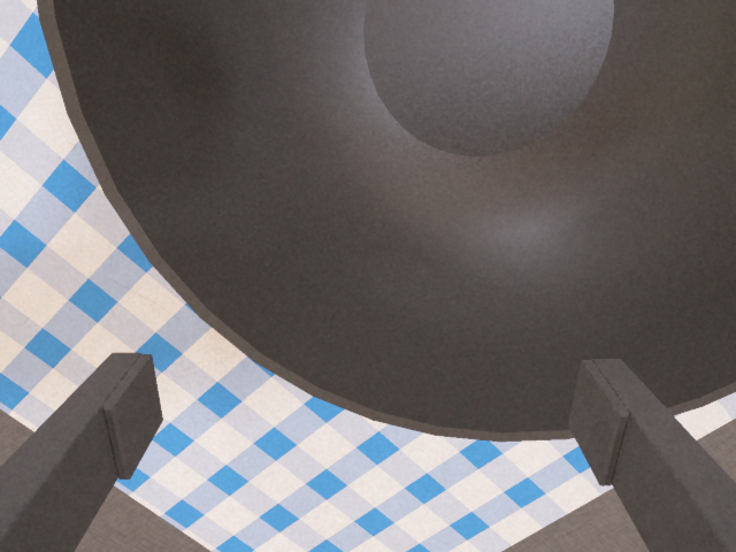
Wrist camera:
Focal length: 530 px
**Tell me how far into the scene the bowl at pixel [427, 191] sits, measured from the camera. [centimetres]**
17.8 centimetres

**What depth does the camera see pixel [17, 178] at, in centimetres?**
18.8 centimetres

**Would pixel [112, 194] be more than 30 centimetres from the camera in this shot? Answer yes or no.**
no

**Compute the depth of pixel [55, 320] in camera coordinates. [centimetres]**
21.2 centimetres

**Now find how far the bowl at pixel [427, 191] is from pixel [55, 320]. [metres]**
0.157 metres

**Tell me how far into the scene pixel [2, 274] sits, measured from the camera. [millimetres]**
204 millimetres

